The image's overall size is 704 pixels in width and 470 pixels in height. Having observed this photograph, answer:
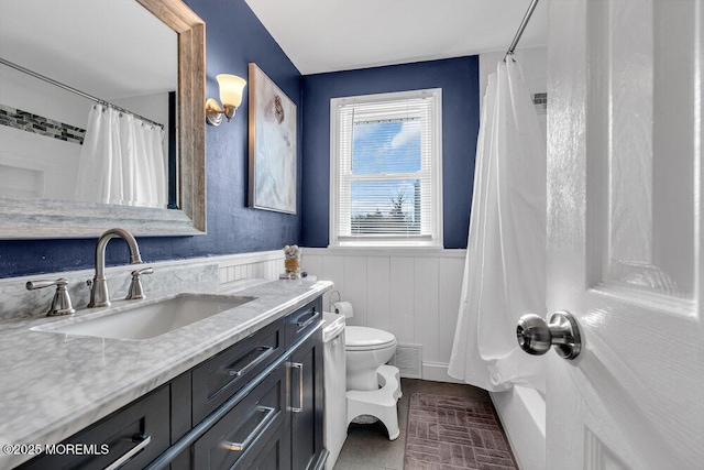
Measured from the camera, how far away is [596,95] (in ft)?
1.44

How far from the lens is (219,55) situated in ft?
5.65

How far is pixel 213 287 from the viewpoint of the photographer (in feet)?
4.78

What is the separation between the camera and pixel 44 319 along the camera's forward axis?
2.84ft

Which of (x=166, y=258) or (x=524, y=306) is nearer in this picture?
(x=166, y=258)

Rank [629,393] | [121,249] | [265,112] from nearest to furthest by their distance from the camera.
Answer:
[629,393] < [121,249] < [265,112]

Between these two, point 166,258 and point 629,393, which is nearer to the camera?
point 629,393

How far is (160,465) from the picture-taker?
0.59 metres

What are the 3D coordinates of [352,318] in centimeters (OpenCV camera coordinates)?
(0, 68, 270)

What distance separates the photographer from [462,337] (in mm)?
2127

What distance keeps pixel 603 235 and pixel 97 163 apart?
1374mm

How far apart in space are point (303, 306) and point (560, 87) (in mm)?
1068

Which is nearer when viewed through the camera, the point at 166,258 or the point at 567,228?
the point at 567,228

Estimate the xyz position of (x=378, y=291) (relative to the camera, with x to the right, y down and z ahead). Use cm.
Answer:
(22, 45, 266)

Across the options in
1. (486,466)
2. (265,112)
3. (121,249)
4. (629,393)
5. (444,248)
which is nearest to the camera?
(629,393)

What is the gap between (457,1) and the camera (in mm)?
1984

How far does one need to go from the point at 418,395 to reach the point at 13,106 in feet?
8.12

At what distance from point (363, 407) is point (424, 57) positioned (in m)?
2.52

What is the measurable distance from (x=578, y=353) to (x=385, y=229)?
2.26 meters

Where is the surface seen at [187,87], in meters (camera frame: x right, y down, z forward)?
(-0.73, -0.66, 1.48)

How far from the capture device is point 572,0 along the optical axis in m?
0.51

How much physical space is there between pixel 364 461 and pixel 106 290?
4.71 ft

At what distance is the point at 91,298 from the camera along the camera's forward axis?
1.00 m
